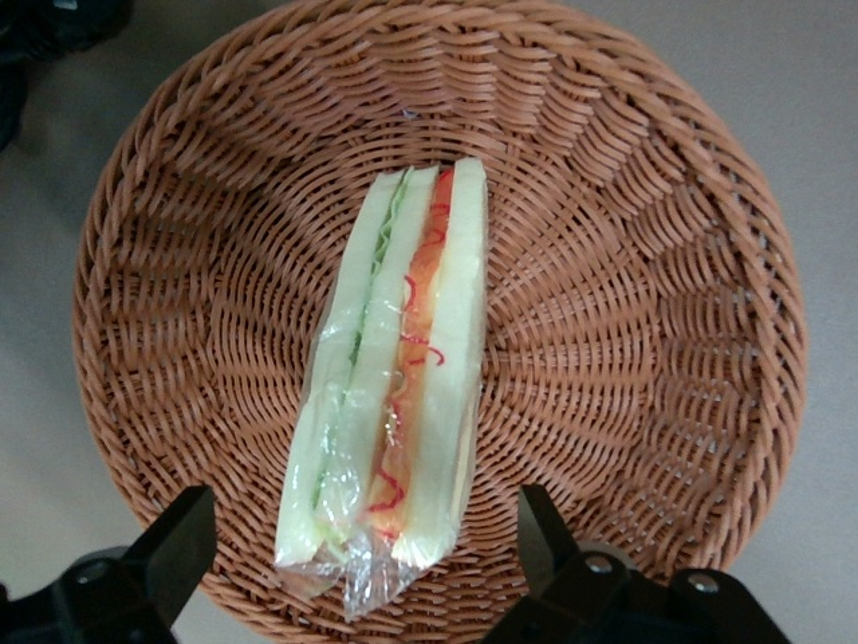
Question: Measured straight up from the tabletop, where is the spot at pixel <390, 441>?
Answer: About 11.1 cm

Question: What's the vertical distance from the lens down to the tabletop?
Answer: About 24.5 cm

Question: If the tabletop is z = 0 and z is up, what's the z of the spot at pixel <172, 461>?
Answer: About 3.7 cm

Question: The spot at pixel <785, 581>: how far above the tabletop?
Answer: About 0.0 cm

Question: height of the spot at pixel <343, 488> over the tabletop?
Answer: About 12.0 cm

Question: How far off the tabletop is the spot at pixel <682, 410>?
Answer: About 2.4 cm

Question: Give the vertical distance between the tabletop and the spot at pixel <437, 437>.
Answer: About 10.9 cm

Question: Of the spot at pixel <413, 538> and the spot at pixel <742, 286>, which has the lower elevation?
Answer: The spot at pixel <742, 286>

